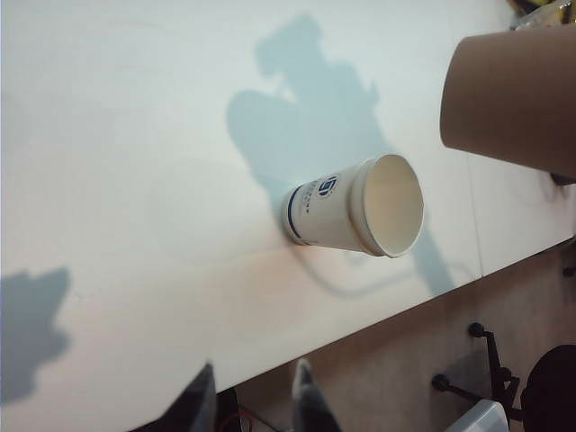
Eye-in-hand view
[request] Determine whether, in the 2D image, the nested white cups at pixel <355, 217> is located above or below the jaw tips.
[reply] above
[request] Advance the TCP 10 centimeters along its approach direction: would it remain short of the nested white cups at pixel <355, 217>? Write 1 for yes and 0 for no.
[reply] 1
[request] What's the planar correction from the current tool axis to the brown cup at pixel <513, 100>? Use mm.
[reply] right 98 millimeters; up 39 millimeters
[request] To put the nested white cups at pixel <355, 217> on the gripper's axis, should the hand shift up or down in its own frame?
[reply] down
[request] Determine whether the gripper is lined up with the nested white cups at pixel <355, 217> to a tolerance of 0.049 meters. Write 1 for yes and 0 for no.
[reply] 0
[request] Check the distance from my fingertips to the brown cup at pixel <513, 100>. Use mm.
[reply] about 150 millimeters
